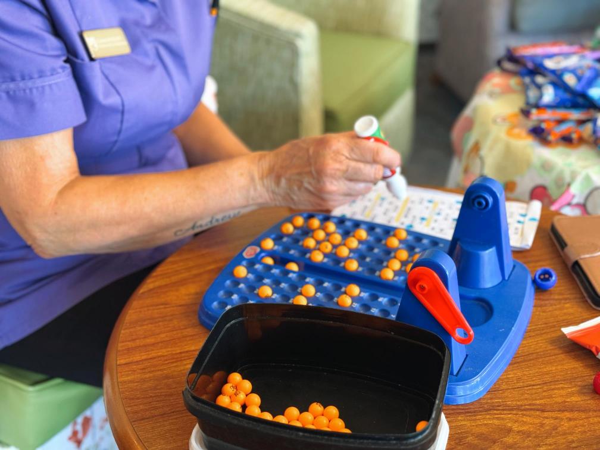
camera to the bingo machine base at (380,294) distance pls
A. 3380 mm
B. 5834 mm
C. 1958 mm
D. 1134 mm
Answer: D
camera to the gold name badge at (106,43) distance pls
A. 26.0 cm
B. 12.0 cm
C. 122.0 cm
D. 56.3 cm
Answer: C
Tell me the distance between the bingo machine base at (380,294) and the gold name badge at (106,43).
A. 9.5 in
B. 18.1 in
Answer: B
